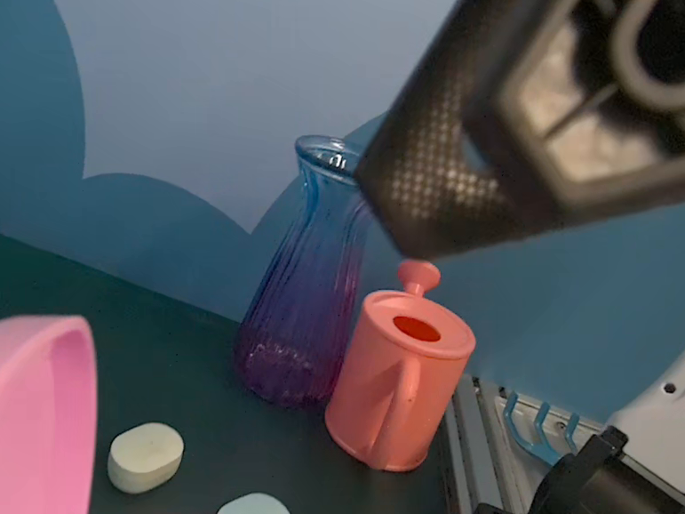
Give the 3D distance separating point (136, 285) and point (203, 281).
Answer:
Approx. 0.086 m
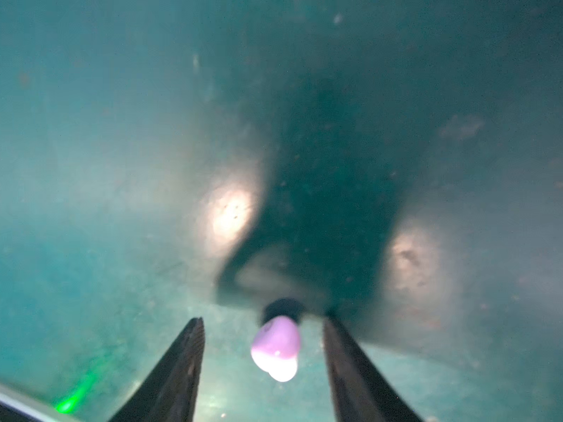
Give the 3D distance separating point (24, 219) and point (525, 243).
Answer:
Approx. 0.206 m
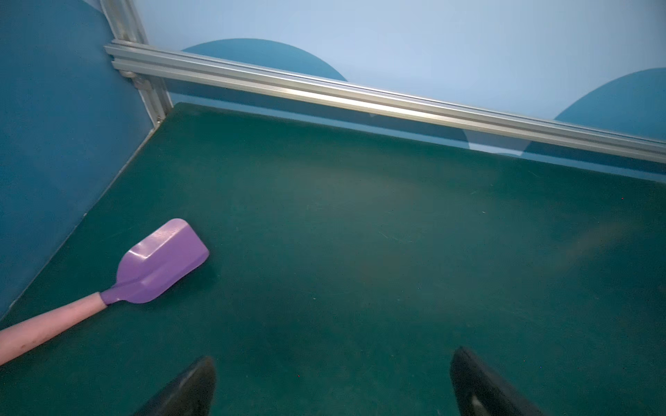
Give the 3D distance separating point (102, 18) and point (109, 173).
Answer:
Approx. 0.211 m
